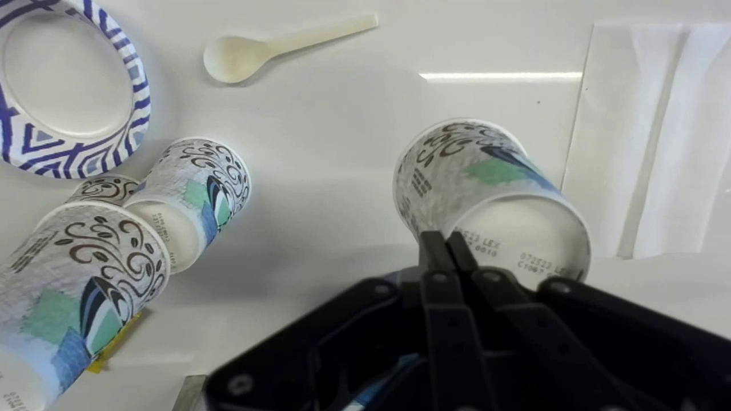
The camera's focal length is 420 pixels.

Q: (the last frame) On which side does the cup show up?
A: Left
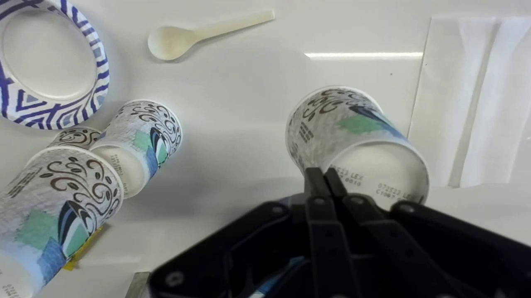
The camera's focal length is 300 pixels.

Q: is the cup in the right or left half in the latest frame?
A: Left
